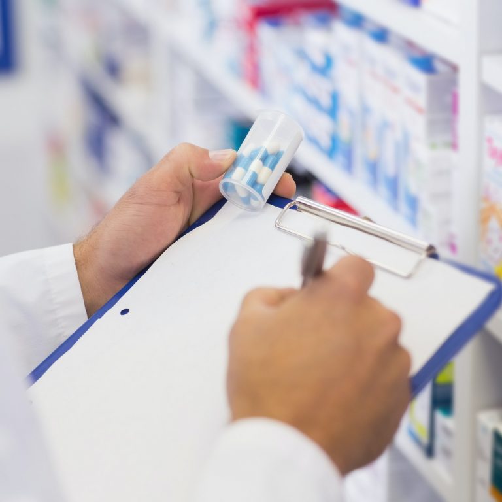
Question: Longest visible extent of the medicine box @ (392,121)?
Answer: 14.4 centimetres

Question: Can you tell whether the pen @ (314,258) is broader than 2.5 centimetres?
Answer: nope

Question: camera to the pen @ (314,258) distance pls
Answer: 73.2 centimetres

